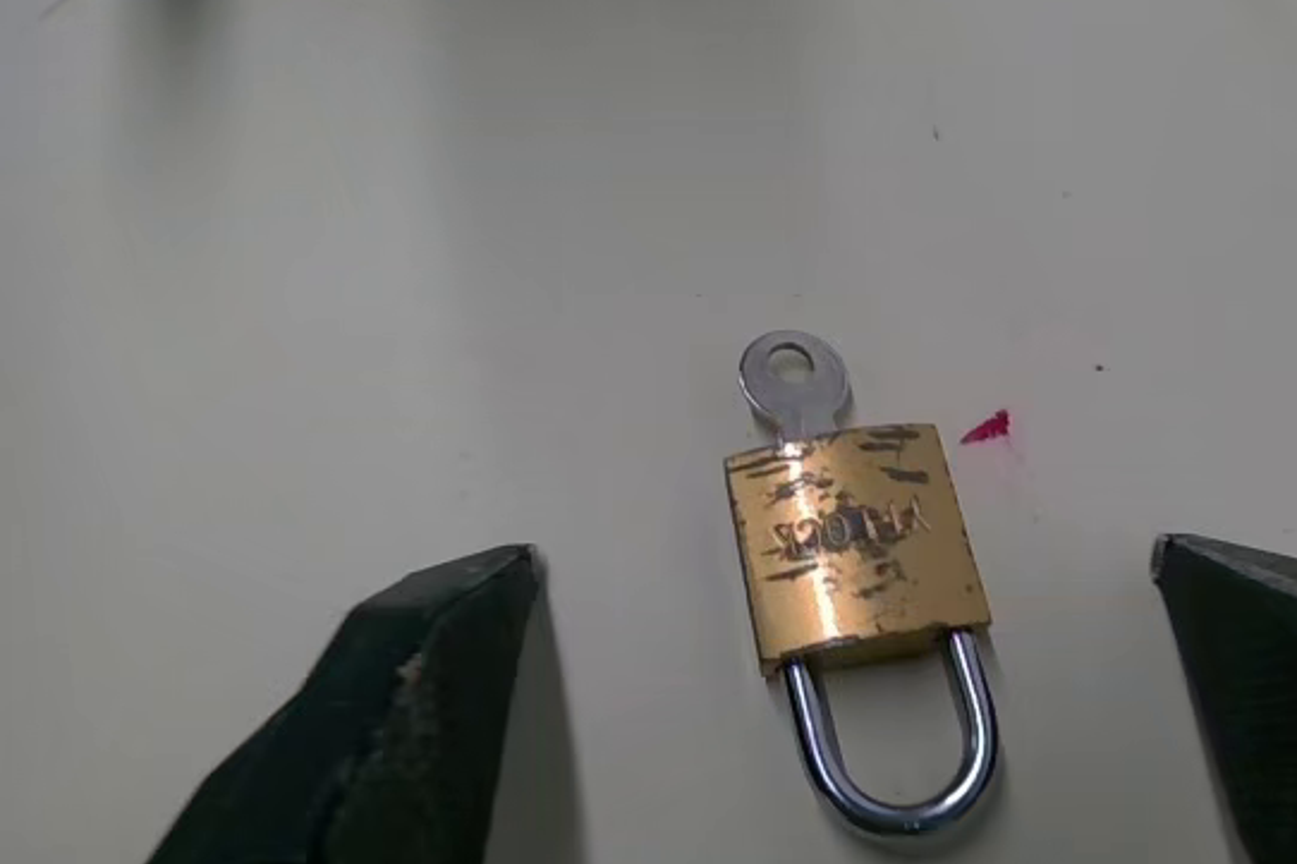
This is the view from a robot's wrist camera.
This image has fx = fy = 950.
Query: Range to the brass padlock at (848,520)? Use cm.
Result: 9.8 centimeters or so.
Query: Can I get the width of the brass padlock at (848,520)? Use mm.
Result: About 23 millimeters, judging by the image.
